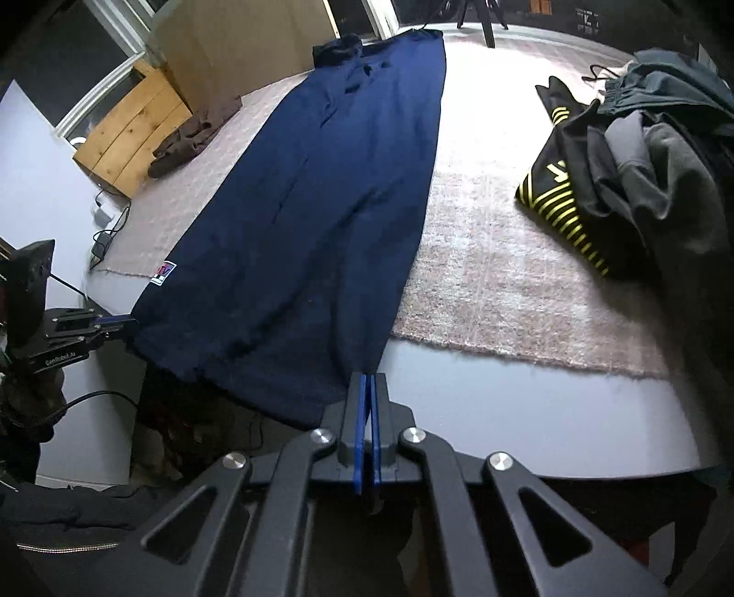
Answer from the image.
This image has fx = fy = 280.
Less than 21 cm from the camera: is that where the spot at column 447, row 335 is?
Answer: Yes.
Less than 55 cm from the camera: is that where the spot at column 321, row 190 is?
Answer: Yes.
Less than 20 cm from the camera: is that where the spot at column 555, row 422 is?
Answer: Yes.
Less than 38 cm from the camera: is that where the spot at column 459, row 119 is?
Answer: Yes.
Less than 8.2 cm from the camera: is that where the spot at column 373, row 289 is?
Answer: No.
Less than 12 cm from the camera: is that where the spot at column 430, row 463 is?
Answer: Yes.
